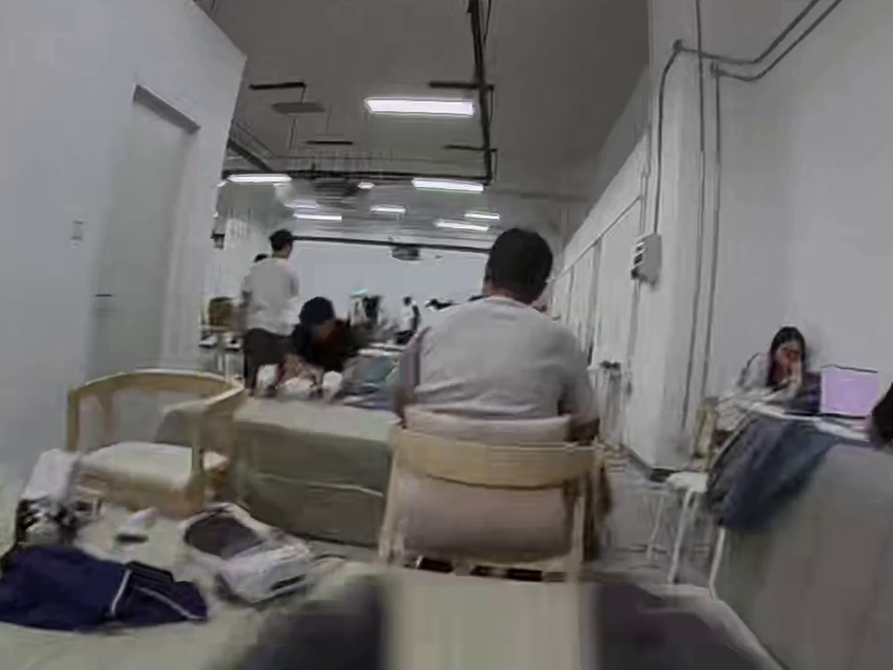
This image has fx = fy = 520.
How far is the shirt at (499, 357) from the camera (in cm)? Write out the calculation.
Real size ≈ 49.5 cm
Opposite edges: (404, 354), (586, 361)
Apparent size = √((586 − 404)² + (361 − 354)²) = 182 px
Depth = focal length × real size / apparent size = 520 × 49.5 / 182 = 141.4 cm
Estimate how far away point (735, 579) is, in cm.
88.7
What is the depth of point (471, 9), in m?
3.84
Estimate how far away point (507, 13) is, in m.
5.99
